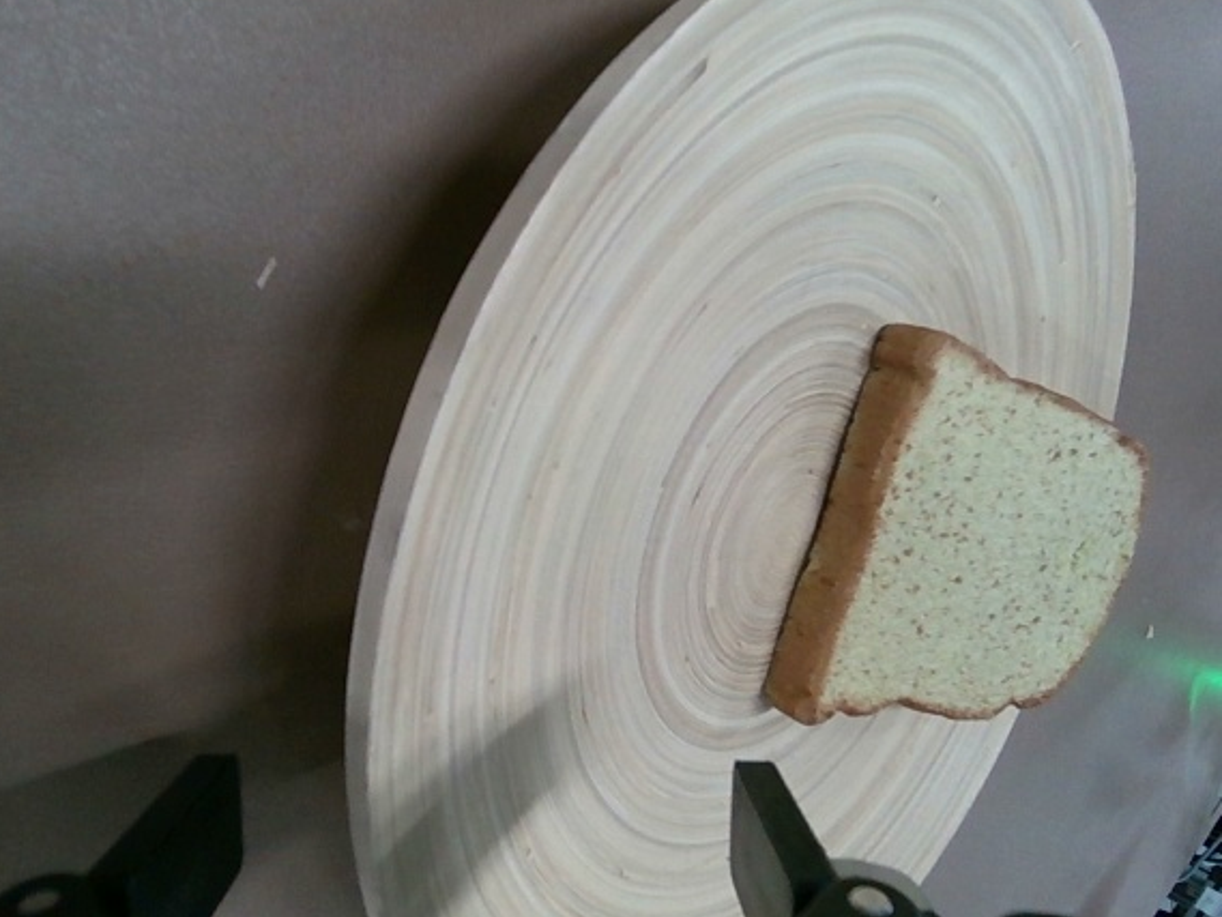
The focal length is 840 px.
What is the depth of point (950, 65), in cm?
19.2
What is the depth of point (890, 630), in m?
0.242
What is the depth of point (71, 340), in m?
0.121
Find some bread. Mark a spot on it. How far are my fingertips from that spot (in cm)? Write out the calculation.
Where the fingertips would meet: at (489, 776), depth ≈ 16.4 cm
Bread: at (961, 576), depth ≈ 25.2 cm
Ahead = object depth − fingertip depth = 25.2 − 16.4 = 8.8 cm
Right of the fingertips ≈ 13.8 cm
Down from the fingertips ≈ -2.7 cm
Distance = √(ahead² + right² + down²) = √(8.8² + 13.8² + (-2.7)²) = 16.6 cm
